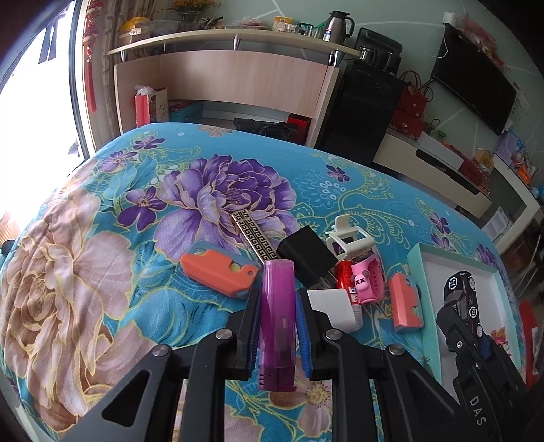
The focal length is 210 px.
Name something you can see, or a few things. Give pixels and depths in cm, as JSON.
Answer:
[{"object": "pink watch", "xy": [366, 282], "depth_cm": 18.1}, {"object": "purple lighter", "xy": [277, 316], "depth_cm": 10.5}, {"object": "patterned lighter", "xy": [253, 238], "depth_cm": 21.4}, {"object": "black charger", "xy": [307, 255], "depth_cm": 19.9}, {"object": "orange-and-blue box cutter", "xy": [221, 272], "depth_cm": 17.3}]

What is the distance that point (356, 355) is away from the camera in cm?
6.3

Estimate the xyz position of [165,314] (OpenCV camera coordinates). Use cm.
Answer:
(-9.6, 6.5, 15.6)

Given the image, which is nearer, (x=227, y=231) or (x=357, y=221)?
(x=227, y=231)

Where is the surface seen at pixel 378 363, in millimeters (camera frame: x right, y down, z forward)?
(39, 47, 62)

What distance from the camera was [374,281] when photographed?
0.219 meters

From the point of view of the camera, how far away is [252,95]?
1148mm

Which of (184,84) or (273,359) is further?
(184,84)

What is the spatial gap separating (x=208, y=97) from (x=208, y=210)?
141.4cm

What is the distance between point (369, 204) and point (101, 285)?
1.236 ft

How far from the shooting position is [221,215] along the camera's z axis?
24.2 cm

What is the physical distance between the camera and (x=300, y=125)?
4.142 ft

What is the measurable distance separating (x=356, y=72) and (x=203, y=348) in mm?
1267

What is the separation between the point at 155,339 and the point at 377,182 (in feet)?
1.379

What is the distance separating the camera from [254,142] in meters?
0.373

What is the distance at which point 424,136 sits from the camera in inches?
40.99

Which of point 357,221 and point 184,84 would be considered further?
point 184,84

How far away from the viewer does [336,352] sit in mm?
69
